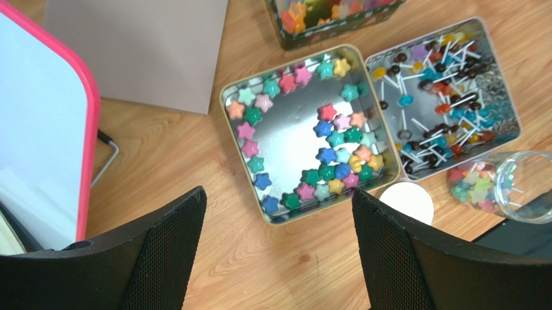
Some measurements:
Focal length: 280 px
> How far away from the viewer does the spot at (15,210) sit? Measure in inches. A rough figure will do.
I'd say 12 inches.
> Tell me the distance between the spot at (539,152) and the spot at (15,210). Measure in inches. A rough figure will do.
23 inches or so.
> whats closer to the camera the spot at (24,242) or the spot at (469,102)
The spot at (24,242), it seems.
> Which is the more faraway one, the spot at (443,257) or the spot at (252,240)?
That's the spot at (252,240).
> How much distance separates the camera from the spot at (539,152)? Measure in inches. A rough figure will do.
Close to 13 inches.
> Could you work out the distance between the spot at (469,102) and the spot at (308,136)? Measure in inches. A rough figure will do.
Around 9 inches, point to point.
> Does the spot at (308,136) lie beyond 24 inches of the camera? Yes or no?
no
